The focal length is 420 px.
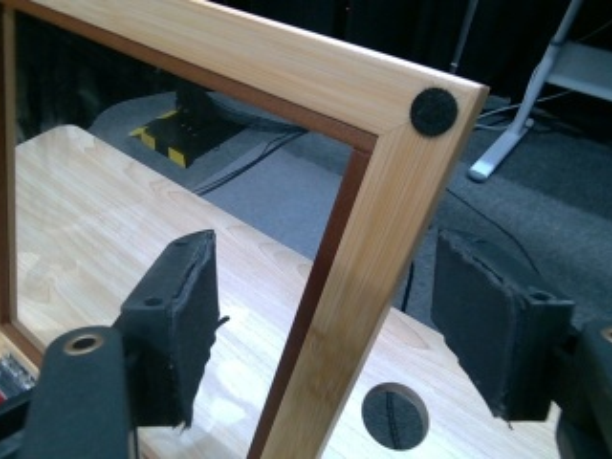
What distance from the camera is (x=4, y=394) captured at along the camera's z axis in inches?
9.45

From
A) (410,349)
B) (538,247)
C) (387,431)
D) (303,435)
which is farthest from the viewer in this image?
(538,247)

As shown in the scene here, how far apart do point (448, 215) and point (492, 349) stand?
140.4cm

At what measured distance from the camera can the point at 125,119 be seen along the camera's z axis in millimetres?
155

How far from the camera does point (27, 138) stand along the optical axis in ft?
0.641

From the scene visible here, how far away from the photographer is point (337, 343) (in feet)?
0.399

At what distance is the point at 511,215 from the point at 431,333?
1212mm

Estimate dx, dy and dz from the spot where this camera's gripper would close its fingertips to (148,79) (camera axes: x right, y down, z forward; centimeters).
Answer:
(-5.9, -5.8, 2.9)

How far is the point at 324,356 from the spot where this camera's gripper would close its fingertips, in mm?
34

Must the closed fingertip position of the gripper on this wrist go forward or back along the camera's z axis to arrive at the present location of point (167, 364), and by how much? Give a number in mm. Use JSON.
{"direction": "back", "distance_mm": 44}

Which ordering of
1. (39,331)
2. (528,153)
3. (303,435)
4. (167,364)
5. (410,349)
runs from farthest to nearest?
1. (528,153)
2. (410,349)
3. (39,331)
4. (303,435)
5. (167,364)

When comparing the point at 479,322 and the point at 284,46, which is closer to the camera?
the point at 479,322

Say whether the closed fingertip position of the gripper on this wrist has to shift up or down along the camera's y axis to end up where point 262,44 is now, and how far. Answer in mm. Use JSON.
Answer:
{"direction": "up", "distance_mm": 56}

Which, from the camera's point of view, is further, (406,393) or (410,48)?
(410,48)

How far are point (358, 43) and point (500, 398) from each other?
162.5 centimetres

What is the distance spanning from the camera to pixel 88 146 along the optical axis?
0.569ft

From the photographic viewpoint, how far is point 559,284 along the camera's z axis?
1.227m

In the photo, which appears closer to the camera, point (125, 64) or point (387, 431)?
point (125, 64)

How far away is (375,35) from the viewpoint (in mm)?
1620

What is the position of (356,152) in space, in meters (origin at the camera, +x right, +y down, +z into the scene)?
(0.013, -0.019, 0.105)

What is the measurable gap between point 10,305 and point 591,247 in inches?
60.15

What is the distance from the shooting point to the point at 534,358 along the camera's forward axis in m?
0.071

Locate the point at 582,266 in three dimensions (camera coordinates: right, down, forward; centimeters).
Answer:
(83.3, 11.2, 127.5)

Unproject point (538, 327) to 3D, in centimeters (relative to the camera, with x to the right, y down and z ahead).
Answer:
(3.8, 1.6, 7.0)

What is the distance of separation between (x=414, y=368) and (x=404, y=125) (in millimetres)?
285

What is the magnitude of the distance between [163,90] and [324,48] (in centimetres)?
6.3

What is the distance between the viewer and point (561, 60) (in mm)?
1499
